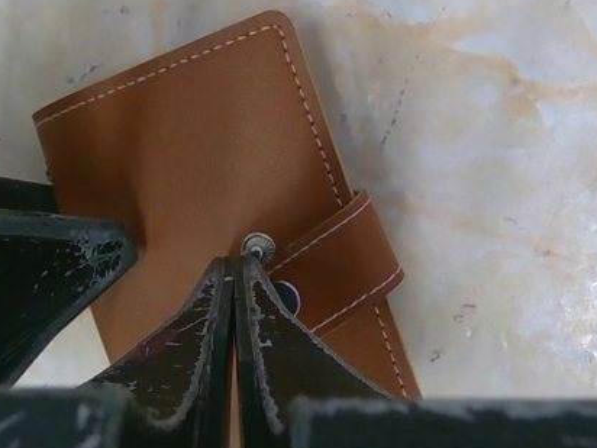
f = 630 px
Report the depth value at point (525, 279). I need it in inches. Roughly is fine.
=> About 6 inches.
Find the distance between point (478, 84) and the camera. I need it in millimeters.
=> The camera is 149 millimeters from point (478, 84).
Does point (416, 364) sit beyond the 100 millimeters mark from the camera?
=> yes
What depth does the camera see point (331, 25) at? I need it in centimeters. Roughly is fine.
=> 15 centimeters or so.
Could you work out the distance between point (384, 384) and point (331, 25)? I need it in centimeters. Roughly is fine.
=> They're about 9 centimeters apart.
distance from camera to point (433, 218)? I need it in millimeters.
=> That's 158 millimeters.
